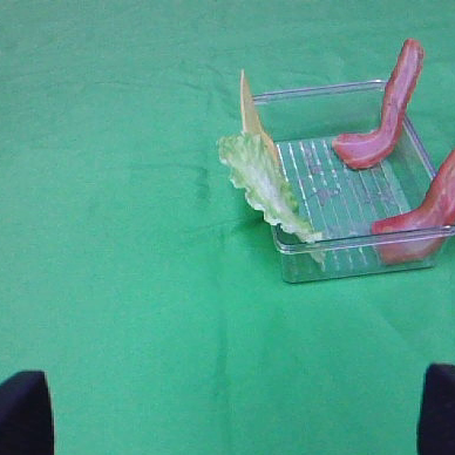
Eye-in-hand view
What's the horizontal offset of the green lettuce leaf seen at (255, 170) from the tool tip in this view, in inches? Relative to the jaws, the side-to-side position of the green lettuce leaf seen at (255, 170) is 0.8 inches to the right.
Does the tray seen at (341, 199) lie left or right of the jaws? The side of the gripper that the tray seen at (341, 199) is on is the right.
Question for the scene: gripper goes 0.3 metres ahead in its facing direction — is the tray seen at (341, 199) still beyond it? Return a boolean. True
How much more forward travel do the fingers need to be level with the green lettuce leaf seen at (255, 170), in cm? Counting only the direction the gripper points, the green lettuce leaf seen at (255, 170) is ahead of the jaw tips by 32.4 centimetres.
